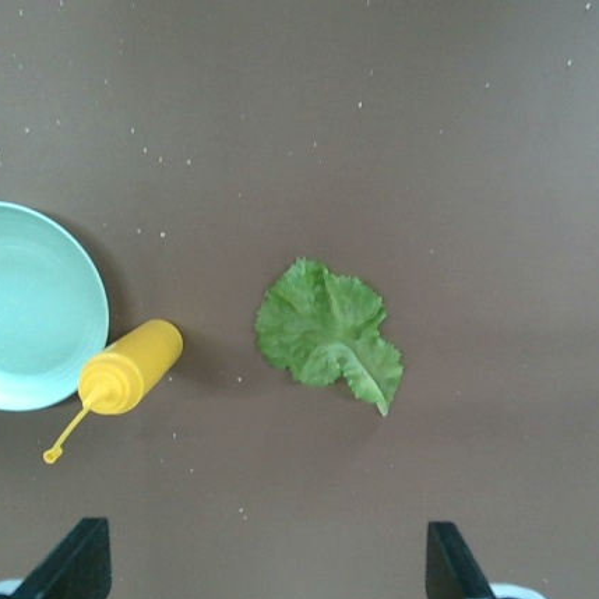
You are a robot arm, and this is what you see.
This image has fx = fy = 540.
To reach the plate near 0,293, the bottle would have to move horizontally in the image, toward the left.
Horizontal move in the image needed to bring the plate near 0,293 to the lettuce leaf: right.
